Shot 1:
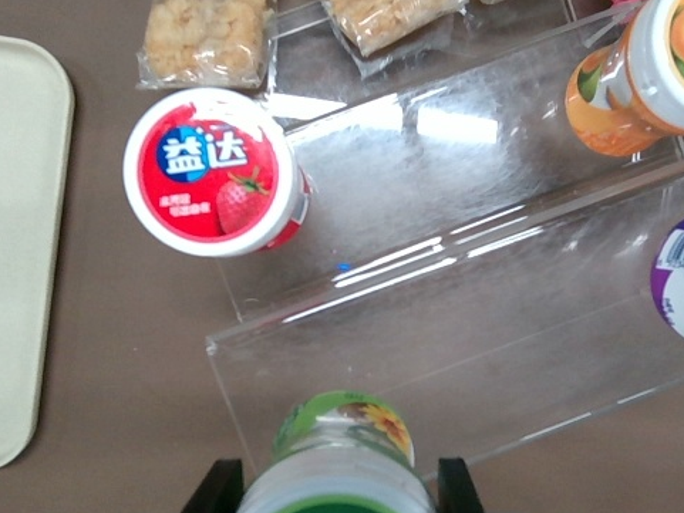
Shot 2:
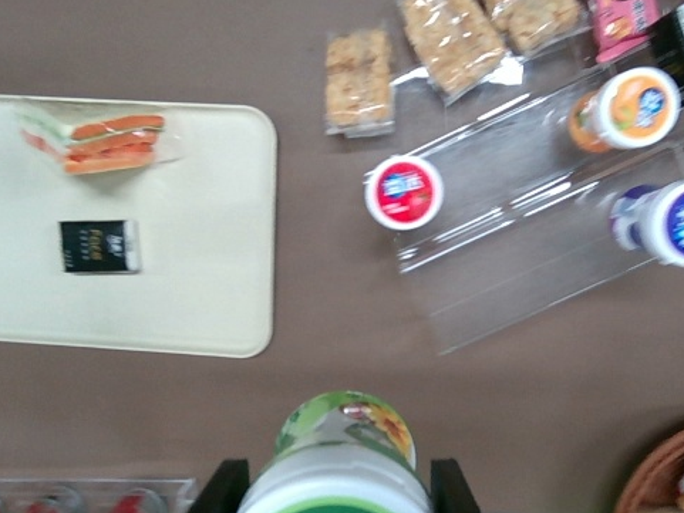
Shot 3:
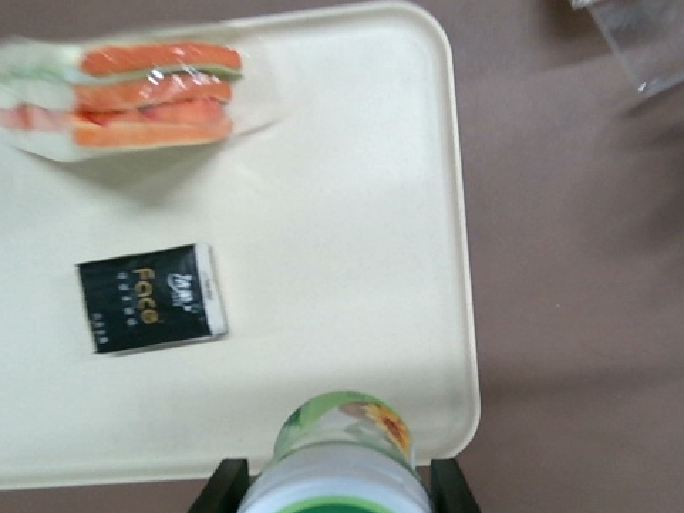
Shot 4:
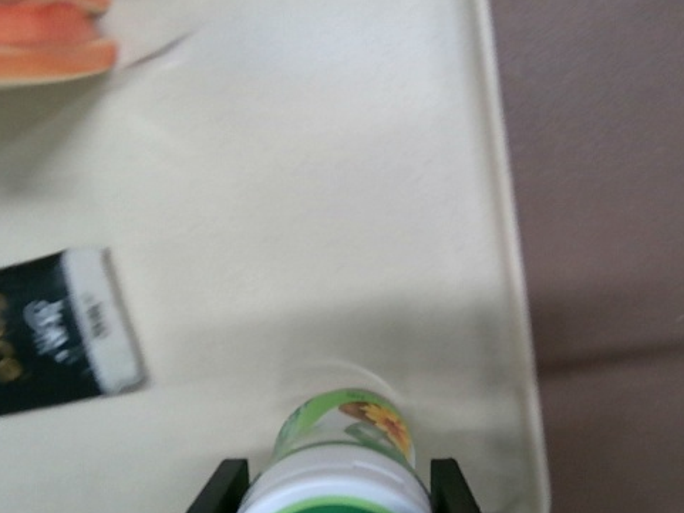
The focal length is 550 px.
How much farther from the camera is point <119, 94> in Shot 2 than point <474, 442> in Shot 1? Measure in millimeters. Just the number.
398
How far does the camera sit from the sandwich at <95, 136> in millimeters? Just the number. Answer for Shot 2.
526
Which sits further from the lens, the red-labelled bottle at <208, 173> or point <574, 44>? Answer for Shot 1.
point <574, 44>
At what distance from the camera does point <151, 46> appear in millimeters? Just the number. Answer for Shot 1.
307
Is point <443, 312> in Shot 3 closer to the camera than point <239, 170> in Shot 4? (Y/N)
N
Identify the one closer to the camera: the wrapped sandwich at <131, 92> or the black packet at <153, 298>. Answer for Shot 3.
wrapped sandwich
